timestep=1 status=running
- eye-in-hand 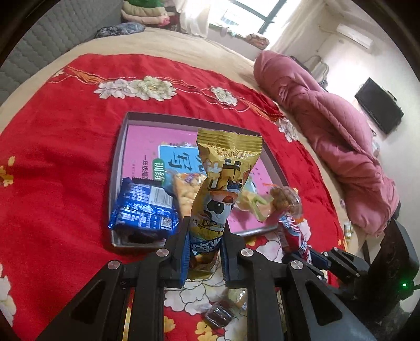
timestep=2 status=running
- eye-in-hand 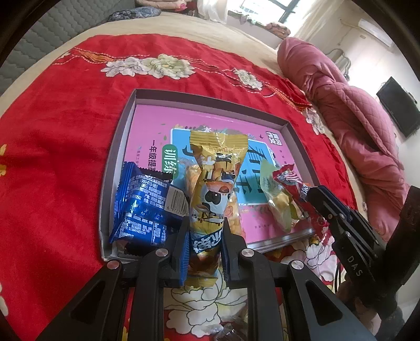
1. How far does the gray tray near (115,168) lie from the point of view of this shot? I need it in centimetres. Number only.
14.9
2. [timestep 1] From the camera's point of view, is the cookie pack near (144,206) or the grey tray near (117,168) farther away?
grey tray
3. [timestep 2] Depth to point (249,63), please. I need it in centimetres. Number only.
45.3
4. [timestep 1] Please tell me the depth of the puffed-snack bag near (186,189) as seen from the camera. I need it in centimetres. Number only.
20.2
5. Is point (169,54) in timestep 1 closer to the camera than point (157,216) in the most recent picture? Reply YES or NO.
NO
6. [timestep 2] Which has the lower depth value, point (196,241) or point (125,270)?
point (125,270)
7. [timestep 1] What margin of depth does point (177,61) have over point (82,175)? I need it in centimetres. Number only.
31.2
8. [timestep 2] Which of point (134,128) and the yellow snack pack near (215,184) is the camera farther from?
point (134,128)
